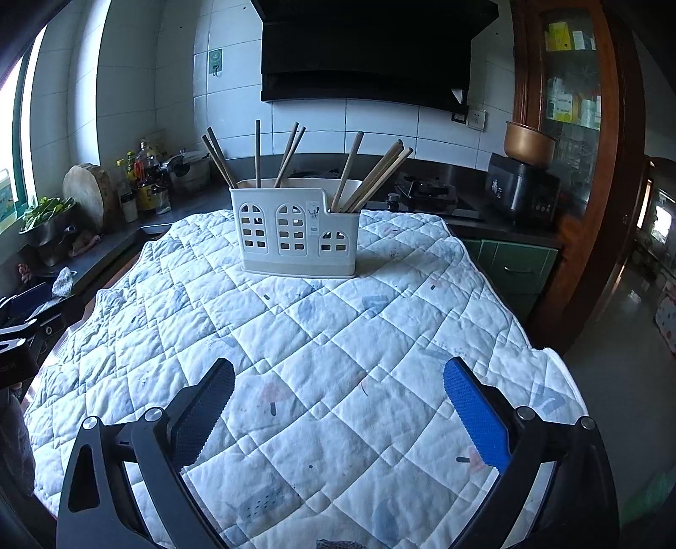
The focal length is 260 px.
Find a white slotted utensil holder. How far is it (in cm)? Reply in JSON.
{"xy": [287, 231], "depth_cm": 37.0}
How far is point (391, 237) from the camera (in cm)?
54.2
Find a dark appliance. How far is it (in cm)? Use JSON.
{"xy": [519, 189], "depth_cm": 70.5}
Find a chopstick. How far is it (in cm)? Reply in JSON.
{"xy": [404, 155], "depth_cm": 26.9}
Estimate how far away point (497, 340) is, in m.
0.298
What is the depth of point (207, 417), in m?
0.080
